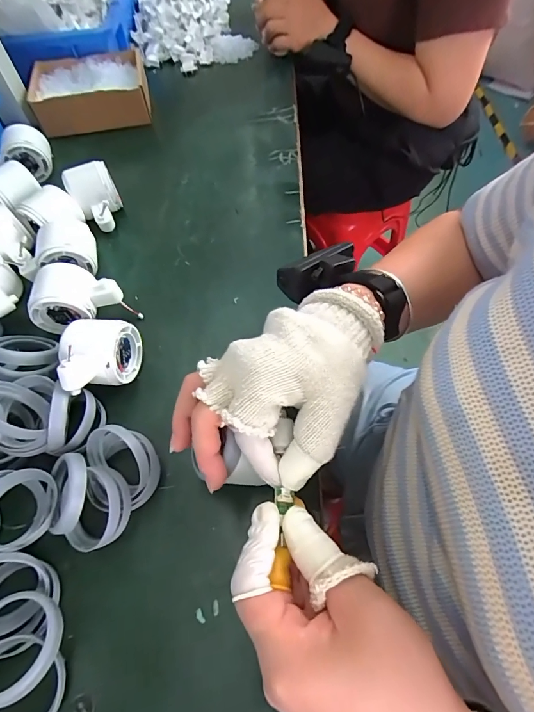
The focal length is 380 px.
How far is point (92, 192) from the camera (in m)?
0.432
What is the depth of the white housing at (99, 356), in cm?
33.8
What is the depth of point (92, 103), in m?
0.562
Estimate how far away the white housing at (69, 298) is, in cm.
38.0
